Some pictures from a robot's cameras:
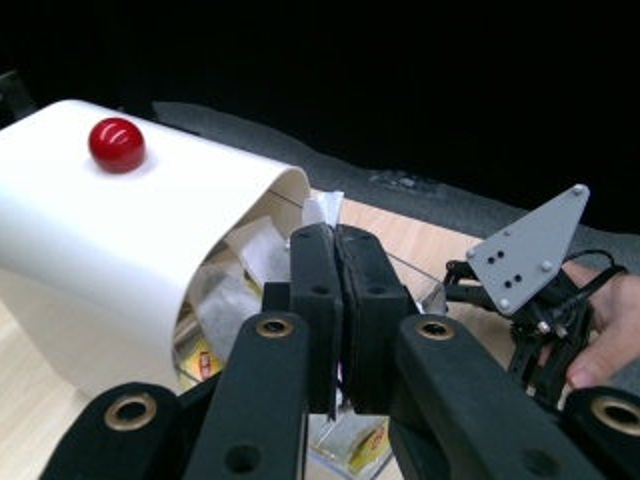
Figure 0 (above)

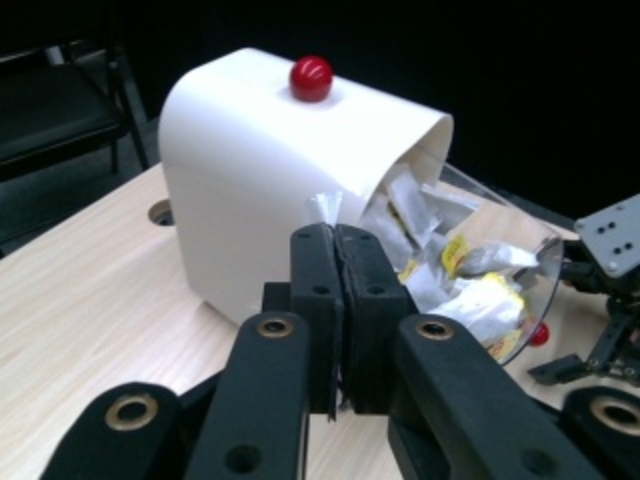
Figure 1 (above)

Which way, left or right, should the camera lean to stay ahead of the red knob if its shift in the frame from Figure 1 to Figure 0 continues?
left
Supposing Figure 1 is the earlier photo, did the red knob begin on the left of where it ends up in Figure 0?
no
